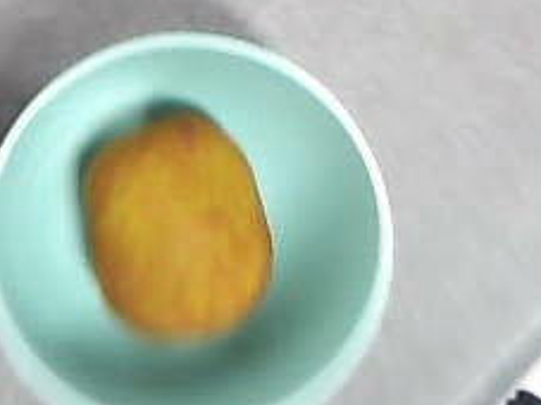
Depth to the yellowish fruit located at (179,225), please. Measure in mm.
324 millimetres.
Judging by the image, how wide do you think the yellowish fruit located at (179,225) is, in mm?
54 millimetres.
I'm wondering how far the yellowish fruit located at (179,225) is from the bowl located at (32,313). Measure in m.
0.052 metres.
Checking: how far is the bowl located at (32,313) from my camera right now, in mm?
327 millimetres.
